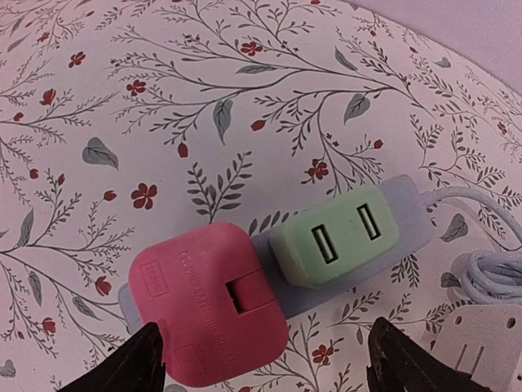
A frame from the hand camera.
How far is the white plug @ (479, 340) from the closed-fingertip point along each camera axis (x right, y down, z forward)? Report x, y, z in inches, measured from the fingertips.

[4.4, 0.9, 0.3]

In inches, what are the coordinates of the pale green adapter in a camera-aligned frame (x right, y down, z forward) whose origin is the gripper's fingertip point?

[0.9, -1.5, -0.2]

